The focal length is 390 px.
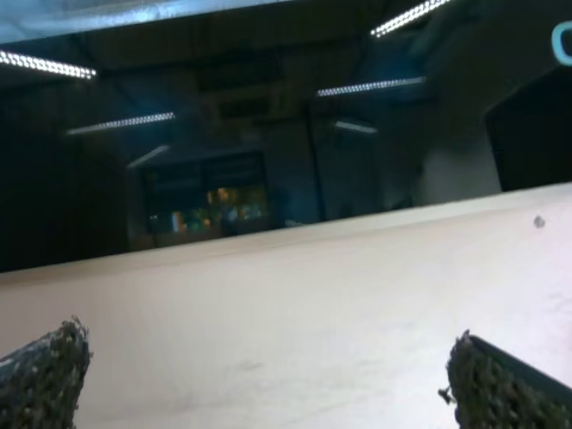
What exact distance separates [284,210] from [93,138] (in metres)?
0.389

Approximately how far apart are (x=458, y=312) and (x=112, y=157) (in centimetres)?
68.1

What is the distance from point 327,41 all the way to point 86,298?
645 mm

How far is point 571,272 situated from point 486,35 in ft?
1.537

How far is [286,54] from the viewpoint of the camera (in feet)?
2.476

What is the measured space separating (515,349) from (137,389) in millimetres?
630

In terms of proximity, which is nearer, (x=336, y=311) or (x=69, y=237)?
(x=336, y=311)

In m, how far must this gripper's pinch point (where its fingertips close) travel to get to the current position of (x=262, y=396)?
0.597

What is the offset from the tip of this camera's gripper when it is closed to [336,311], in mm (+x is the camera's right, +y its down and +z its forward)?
(87, 127, 550)

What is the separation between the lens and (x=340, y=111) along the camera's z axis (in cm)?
75.1

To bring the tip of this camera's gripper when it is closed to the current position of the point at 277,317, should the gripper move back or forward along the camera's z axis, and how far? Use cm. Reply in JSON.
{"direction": "forward", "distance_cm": 54.6}

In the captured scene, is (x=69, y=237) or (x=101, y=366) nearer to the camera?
(x=101, y=366)

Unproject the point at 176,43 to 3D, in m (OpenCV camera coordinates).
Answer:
(-0.213, -0.333, 0.746)

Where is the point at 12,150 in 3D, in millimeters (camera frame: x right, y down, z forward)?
(-518, -121, 712)

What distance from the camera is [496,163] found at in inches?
29.26

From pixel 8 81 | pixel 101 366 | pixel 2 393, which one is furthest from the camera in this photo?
pixel 8 81

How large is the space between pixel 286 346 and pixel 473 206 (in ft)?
1.305

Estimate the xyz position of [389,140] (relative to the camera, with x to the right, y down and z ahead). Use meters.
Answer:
(0.197, -0.143, 0.747)

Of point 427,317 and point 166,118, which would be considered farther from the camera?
point 166,118

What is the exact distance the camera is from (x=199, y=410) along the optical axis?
62.4 cm

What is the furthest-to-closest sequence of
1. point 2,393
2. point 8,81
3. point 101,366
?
point 8,81
point 101,366
point 2,393

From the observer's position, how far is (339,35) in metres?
0.758

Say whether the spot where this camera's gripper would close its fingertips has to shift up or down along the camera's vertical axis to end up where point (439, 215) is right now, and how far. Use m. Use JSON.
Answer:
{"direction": "up", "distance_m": 0.033}

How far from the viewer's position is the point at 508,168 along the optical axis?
2.410 feet

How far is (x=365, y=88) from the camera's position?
75.5cm

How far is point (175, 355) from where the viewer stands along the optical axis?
630mm

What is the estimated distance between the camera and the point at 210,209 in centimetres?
72.8
